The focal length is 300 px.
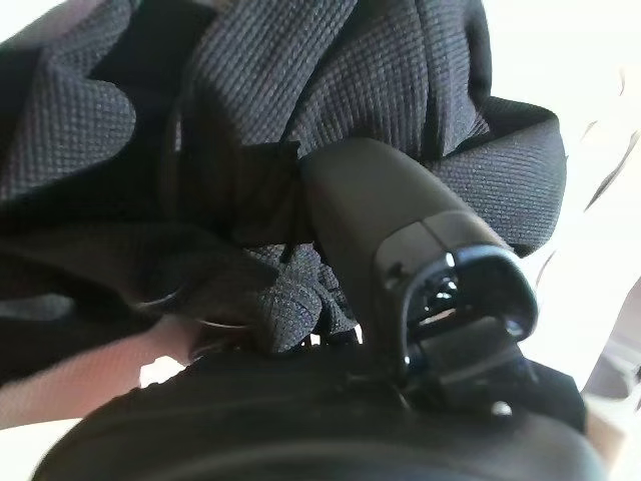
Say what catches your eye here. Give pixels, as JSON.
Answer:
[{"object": "dark knit cloth", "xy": [300, 80]}]

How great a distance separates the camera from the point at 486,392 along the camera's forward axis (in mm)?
47

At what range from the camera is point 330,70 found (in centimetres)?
7.6
